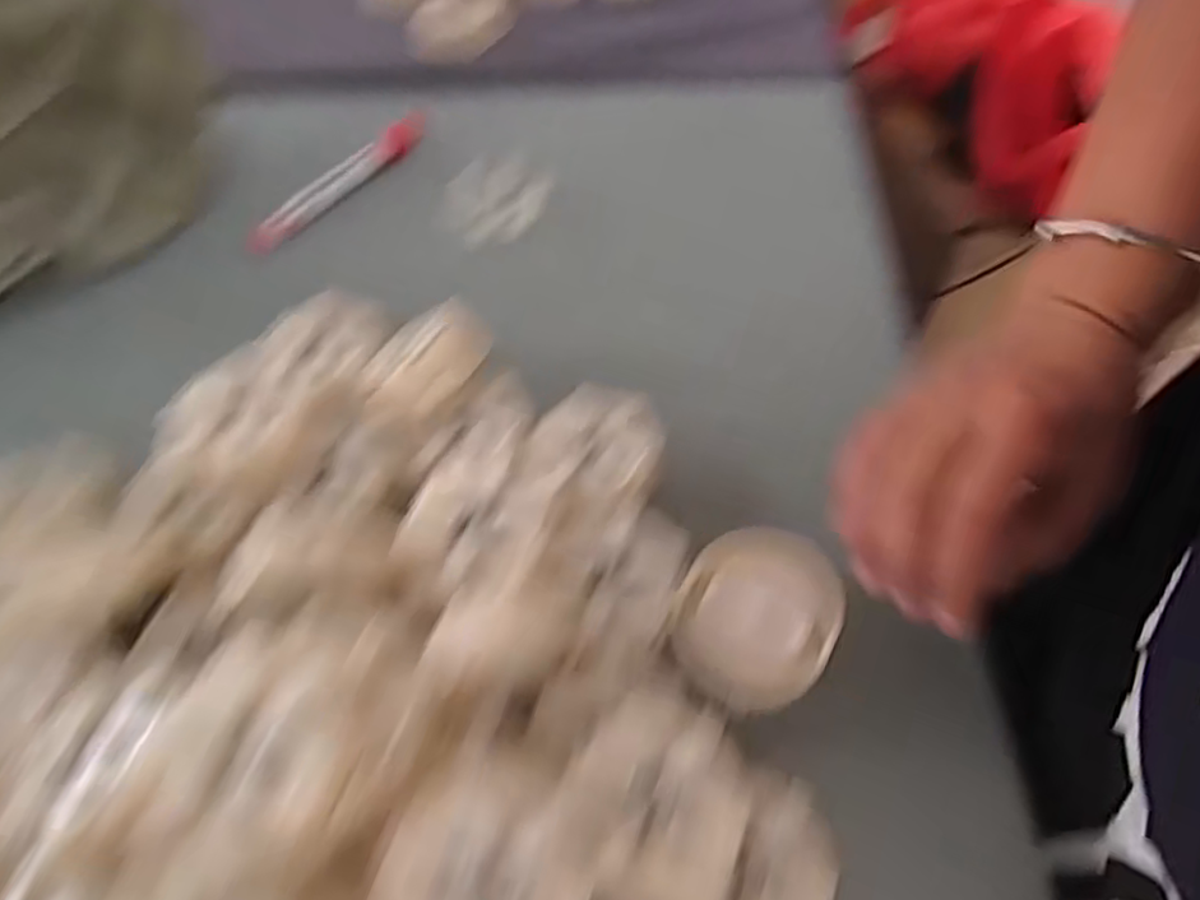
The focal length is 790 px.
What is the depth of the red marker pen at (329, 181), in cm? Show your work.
Edges: (249, 246), (425, 118)
True size parallel to the image plane ~ 14.2 cm
Size in the image = sqrt((425 - 249)**2 + (246 - 118)**2) = 218 px
Depth = focal length * true size / size in the image = 790 * 14.2 / 218 = 51.5 cm
